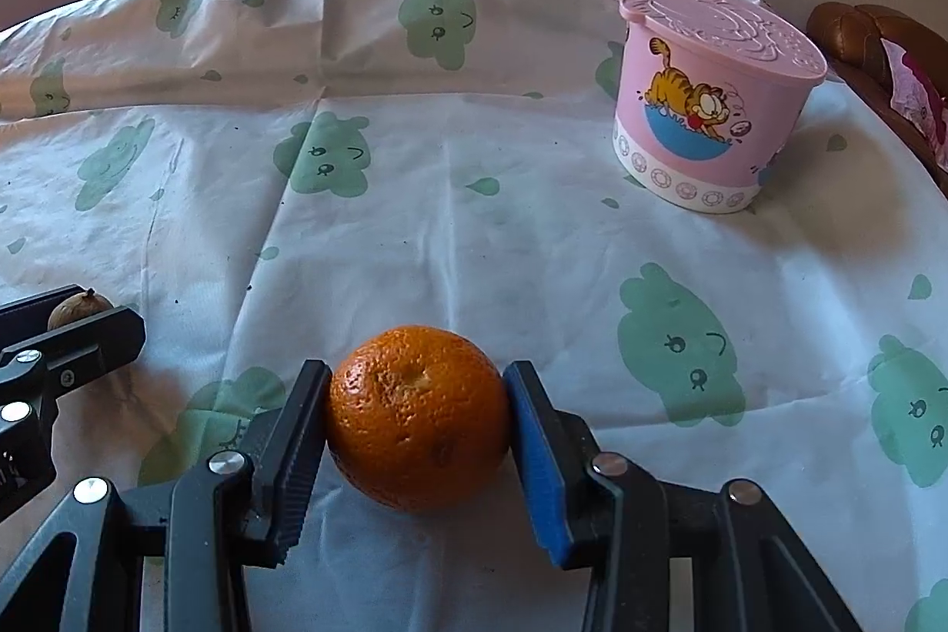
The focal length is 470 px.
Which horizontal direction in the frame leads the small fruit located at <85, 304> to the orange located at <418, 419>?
right
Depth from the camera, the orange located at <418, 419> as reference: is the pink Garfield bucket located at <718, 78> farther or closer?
farther
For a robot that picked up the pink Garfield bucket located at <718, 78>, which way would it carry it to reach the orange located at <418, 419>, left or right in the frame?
left
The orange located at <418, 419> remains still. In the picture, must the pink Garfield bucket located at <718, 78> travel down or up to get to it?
down
